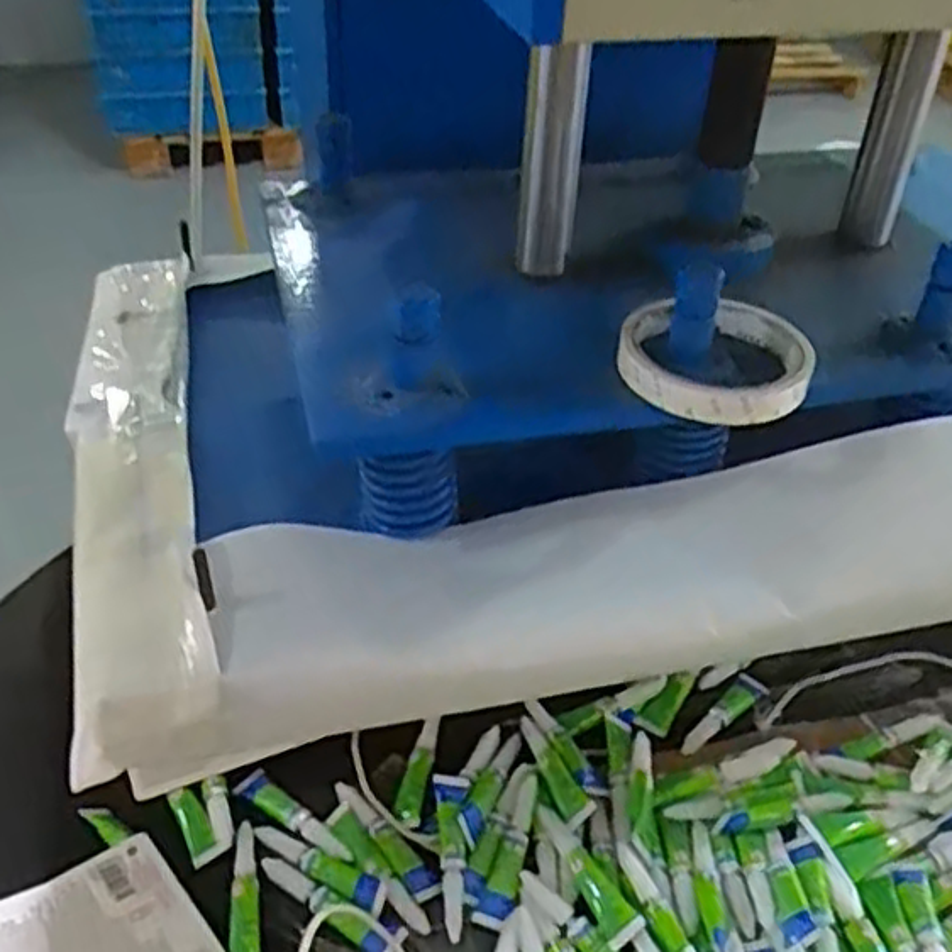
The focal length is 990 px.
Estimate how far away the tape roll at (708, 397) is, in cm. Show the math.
Edges: (618, 339), (812, 378)
True span ≈ 9.5 cm
Span in the image = √((812 - 618)² + (378 - 339)²) = 198 px
Distance from the camera = focal length × true span / span in the image = 990 × 9.5 / 198 = 47.5 cm
